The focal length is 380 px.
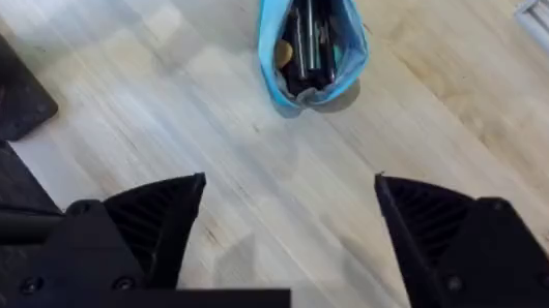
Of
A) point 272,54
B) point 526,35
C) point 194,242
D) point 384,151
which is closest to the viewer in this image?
point 272,54

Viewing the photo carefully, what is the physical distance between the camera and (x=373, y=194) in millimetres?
471

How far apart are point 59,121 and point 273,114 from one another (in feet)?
0.87

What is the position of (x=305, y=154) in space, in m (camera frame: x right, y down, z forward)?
(0.039, 0.001, 0.478)

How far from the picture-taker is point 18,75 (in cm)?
47.7

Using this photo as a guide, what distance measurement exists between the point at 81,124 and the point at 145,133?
7.9cm

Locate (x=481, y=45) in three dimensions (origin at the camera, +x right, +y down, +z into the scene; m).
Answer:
(0.290, -0.152, 0.520)

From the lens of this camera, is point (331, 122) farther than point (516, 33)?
No

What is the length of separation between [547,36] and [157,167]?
554 millimetres

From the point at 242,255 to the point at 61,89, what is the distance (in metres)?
0.31

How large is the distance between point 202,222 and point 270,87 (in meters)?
0.18

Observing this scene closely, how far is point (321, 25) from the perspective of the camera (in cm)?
47.7

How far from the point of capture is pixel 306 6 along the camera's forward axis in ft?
1.58

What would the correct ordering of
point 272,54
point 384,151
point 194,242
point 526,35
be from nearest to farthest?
1. point 272,54
2. point 194,242
3. point 384,151
4. point 526,35

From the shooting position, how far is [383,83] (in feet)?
1.65

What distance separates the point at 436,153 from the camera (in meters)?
0.48

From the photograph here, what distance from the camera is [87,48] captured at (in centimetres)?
49.7

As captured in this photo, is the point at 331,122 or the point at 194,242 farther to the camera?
the point at 331,122

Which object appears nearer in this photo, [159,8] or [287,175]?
[287,175]

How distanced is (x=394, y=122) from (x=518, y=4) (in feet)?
0.88

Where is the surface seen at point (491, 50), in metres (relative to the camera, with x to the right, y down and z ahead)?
(0.304, -0.146, 0.519)

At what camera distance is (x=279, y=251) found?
0.45m

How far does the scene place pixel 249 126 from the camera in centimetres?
48.3
